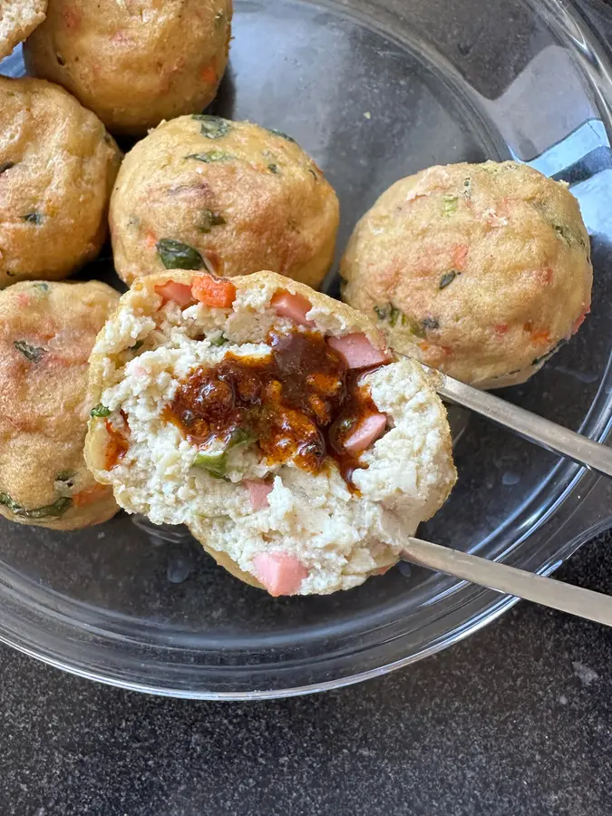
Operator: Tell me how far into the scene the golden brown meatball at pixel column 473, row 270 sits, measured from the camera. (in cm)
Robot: 20.5 centimetres, roughly.
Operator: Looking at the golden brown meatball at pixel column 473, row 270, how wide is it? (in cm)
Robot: Roughly 5.0 centimetres.
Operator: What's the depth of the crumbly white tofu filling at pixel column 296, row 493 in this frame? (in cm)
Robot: Roughly 19.0 centimetres.
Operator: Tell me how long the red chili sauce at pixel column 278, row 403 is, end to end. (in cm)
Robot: Roughly 3.6 centimetres at its longest.
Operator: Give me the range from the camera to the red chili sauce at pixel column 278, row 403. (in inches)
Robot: 7.4 inches.
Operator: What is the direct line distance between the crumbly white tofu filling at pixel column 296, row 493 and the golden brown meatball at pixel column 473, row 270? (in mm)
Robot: About 57 millimetres, straight-line.
